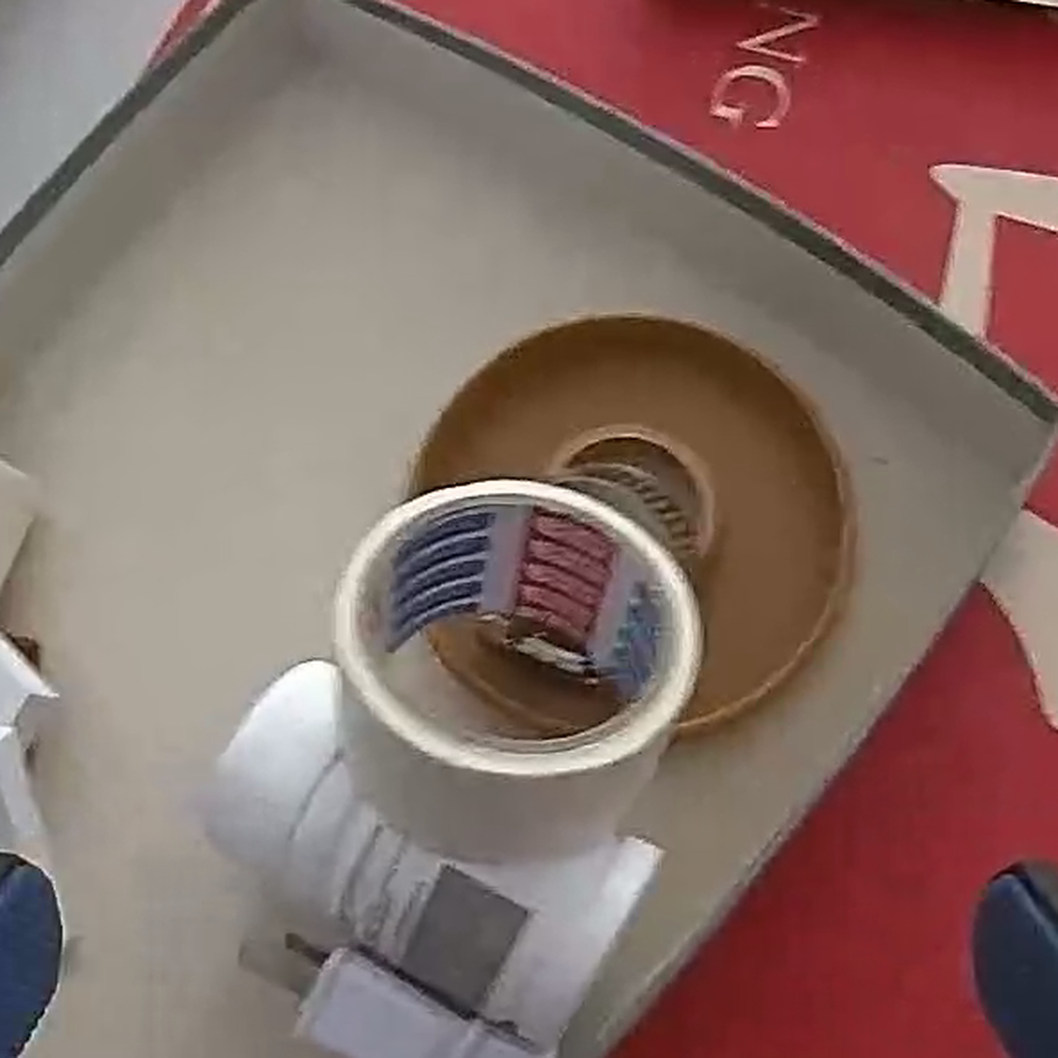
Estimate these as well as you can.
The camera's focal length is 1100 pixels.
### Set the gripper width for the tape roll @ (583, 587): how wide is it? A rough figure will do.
2 inches

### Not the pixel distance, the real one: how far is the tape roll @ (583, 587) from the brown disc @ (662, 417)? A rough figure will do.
2 inches

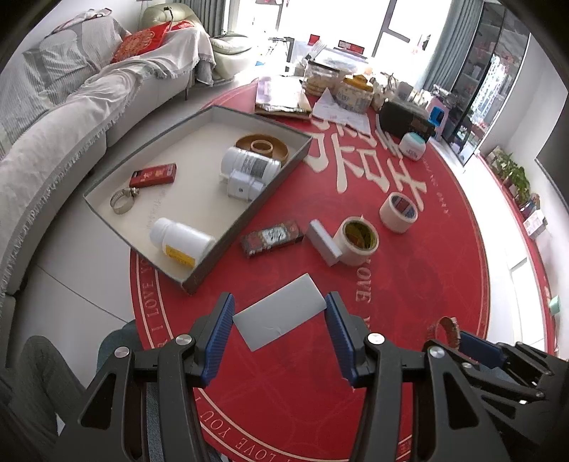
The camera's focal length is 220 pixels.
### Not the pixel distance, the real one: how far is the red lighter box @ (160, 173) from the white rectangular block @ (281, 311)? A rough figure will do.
10 inches

